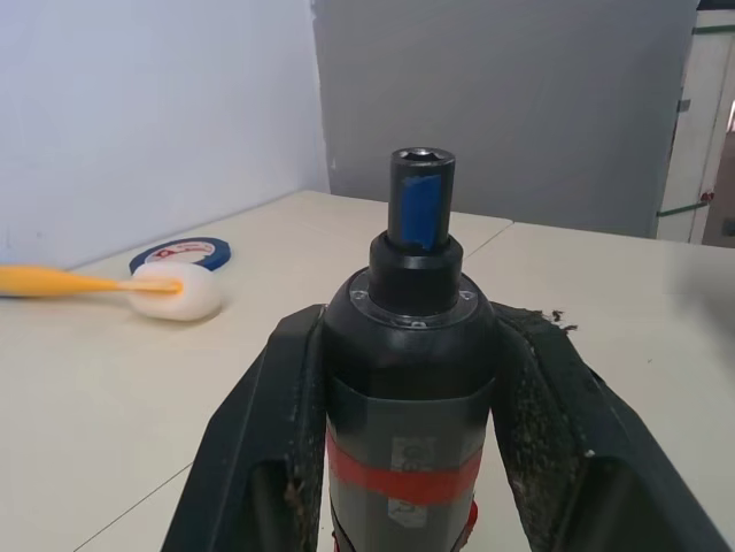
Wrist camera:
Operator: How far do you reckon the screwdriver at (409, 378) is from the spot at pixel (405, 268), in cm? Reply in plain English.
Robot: 1.8 centimetres
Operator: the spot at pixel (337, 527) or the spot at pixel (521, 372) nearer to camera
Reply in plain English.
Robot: Should be the spot at pixel (521, 372).
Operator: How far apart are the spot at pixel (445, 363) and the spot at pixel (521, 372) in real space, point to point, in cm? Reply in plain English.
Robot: approx 1.3 centimetres
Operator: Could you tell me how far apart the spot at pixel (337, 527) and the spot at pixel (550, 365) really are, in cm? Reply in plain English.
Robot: About 6.0 centimetres.
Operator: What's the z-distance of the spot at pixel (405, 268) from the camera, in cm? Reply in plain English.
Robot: I'd estimate 7.4 centimetres.
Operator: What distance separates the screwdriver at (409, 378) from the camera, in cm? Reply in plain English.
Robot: Estimated at 7.3 centimetres.
